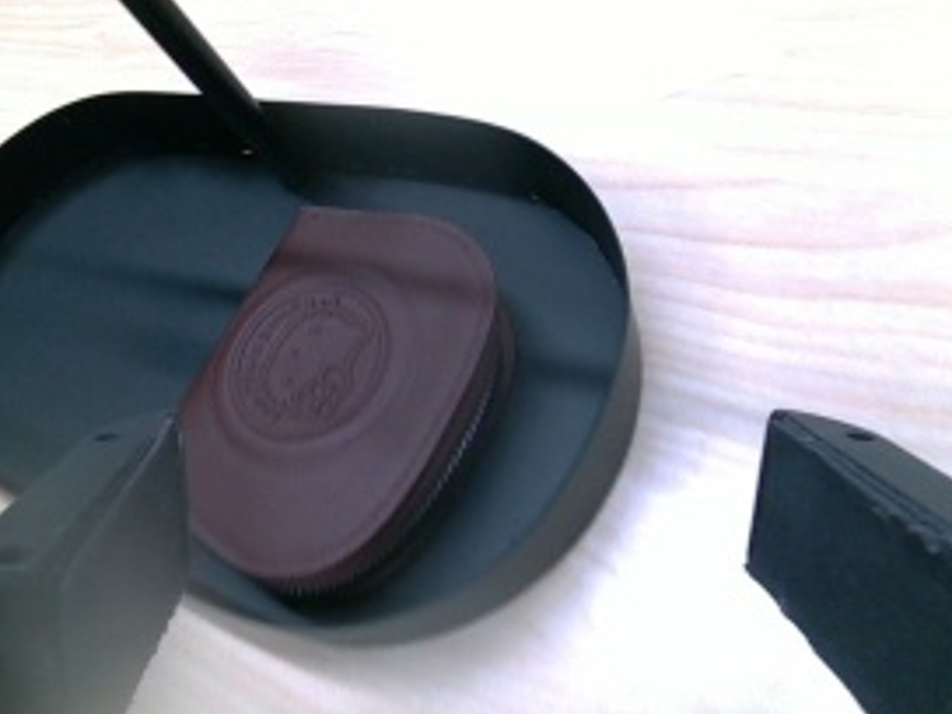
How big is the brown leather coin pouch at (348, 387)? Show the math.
Physical size ≈ 10.5 cm
Endpoints: (239, 564), (450, 225)
Size in pixels = √((450 − 239)² + (564 − 225)²) = 399 px
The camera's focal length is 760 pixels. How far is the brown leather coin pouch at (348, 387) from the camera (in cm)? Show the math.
Depth = focal length × physical size ÷ size in pixels = 760 × 10.5 ÷ 399 = 20.0 cm
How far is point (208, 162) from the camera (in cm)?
30.5
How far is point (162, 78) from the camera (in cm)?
35.0
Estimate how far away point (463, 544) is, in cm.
19.5
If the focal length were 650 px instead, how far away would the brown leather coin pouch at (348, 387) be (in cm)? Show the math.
Depth = focal length × physical size ÷ size in pixels = 650 × 10.5 ÷ 399 = 17.1 cm
